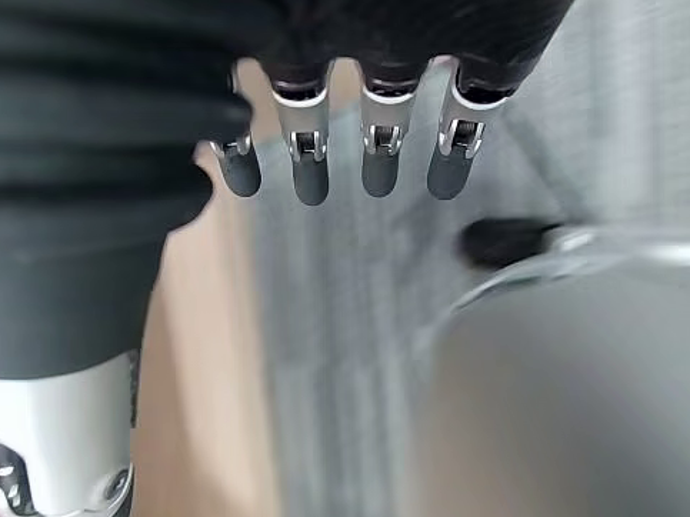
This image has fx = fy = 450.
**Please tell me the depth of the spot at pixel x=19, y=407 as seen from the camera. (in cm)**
5.8 cm

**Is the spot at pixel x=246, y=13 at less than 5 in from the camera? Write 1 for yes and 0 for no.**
1

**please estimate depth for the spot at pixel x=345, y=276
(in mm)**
682 mm

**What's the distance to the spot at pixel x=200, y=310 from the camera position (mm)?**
675 mm

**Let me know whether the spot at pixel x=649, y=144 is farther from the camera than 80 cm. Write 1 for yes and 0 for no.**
0

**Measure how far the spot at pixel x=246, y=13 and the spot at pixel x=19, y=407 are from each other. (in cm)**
6.1 cm

